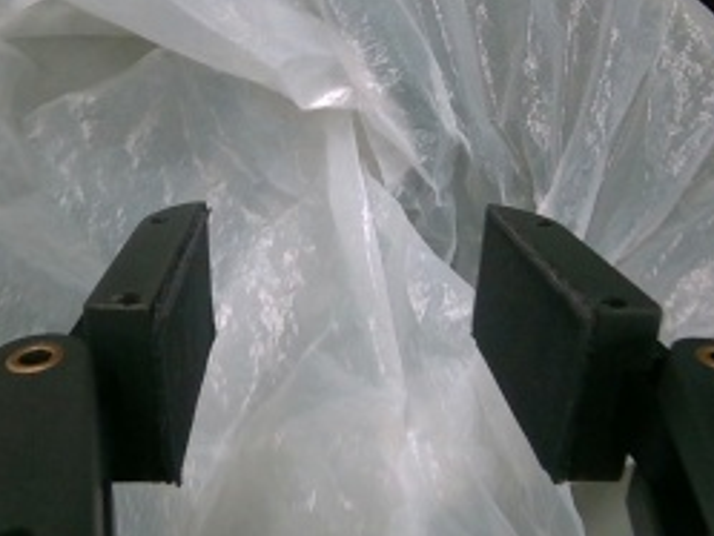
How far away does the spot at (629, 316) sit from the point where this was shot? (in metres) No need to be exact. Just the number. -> 0.08
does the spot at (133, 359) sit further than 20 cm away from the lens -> no
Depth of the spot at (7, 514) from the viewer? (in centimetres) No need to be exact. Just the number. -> 5
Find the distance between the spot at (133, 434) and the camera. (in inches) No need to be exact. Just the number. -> 3
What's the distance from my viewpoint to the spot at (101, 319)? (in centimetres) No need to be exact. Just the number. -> 7
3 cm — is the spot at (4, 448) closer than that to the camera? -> no
